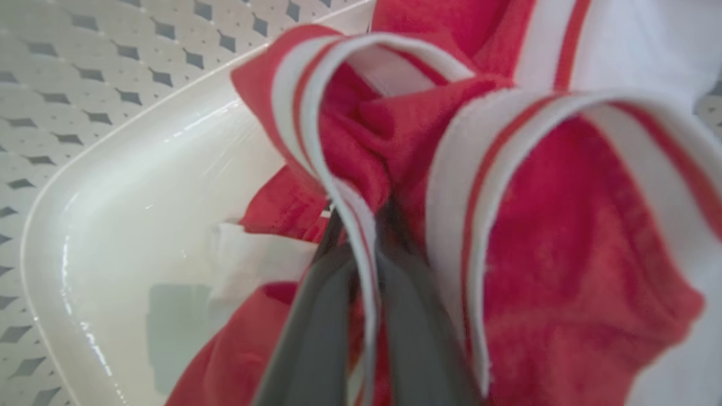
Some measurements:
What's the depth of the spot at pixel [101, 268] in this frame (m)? about 0.140 metres
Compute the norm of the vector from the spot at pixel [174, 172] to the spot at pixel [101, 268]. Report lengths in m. about 0.048 metres
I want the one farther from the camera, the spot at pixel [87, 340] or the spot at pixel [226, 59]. the spot at pixel [87, 340]
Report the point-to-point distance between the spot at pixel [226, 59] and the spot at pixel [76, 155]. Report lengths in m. about 0.063 metres
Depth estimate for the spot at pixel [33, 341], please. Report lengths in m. about 0.121 metres
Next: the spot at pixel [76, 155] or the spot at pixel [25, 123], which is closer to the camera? the spot at pixel [25, 123]
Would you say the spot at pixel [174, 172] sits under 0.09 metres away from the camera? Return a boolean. false
